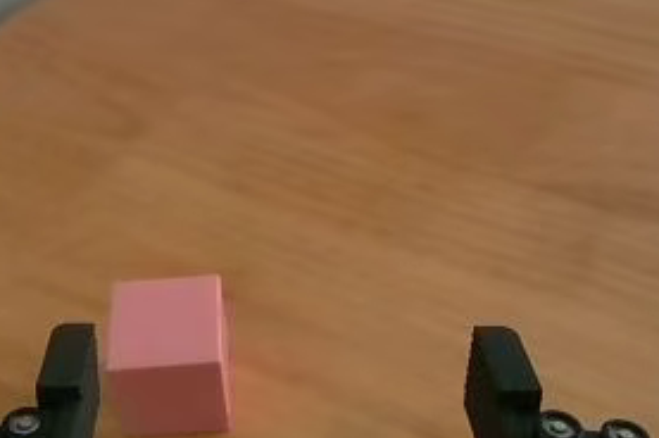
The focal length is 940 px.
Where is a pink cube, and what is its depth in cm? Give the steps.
Pixel: (170, 363)
Edge pixels: (163, 278), (171, 433)
Size in the image = √((171 - 163)² + (433 - 278)²) = 155 px
Real size ≈ 4.1 cm
Distance from the camera = focal length · real size / size in the image = 940 · 4.1 / 155 = 24.9 cm
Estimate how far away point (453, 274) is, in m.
0.295
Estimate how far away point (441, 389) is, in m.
0.260
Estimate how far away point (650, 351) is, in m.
0.265
